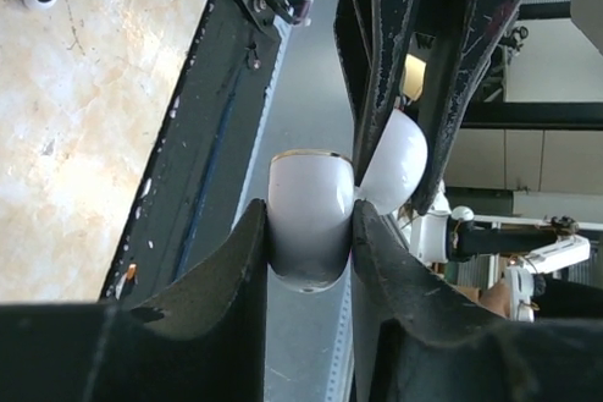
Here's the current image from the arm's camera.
Tell me how far the end effector's fingertips are from the charging case seen at (x=309, y=201). (Unit: mm) Number only. Answer: 24
